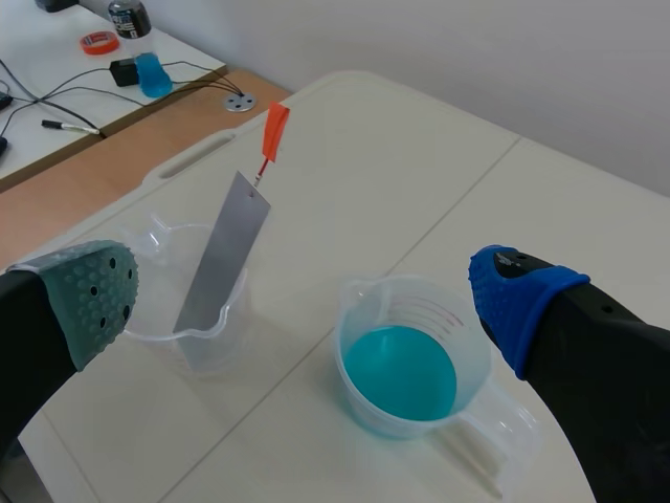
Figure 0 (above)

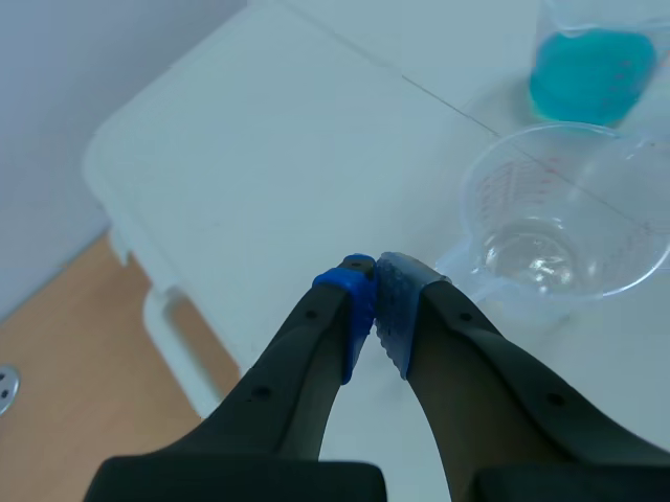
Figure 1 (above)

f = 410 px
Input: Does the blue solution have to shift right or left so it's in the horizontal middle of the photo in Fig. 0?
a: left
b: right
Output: b: right
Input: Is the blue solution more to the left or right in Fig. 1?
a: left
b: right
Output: b: right
